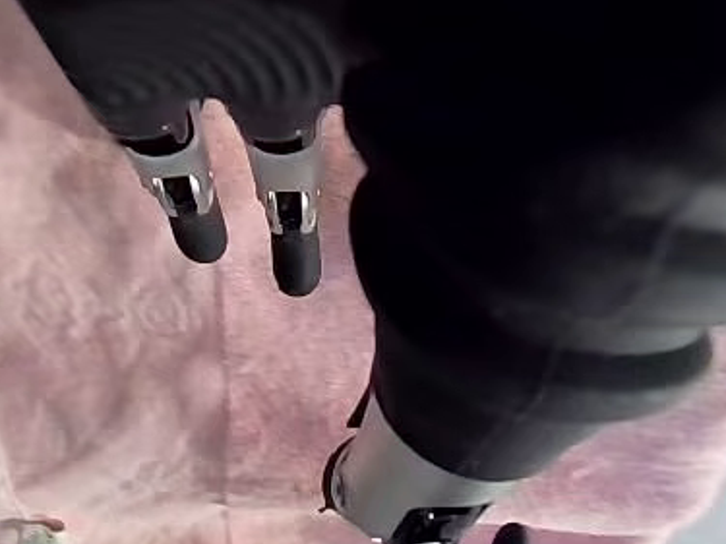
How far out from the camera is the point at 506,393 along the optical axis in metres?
0.079

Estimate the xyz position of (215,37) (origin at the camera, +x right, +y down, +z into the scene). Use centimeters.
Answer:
(-2.0, -3.1, 8.4)

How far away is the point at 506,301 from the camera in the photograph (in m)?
0.069

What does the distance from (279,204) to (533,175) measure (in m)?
0.122

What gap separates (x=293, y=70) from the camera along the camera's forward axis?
0.085 m

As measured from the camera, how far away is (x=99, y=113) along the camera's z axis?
10.5 centimetres

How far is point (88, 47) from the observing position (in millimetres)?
88

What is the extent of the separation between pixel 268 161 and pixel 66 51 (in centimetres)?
6.8

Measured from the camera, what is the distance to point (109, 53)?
0.293 feet

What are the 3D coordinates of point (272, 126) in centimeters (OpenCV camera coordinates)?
(-1.6, -2.5, 10.7)

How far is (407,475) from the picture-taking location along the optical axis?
4.48 inches

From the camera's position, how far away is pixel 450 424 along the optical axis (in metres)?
0.088

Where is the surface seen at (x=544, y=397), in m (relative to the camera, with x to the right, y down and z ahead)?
(0.025, 0.017, 0.078)

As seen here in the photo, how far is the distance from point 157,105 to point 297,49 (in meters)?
0.034

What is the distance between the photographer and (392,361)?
0.089 m

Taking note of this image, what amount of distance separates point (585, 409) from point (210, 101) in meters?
0.134
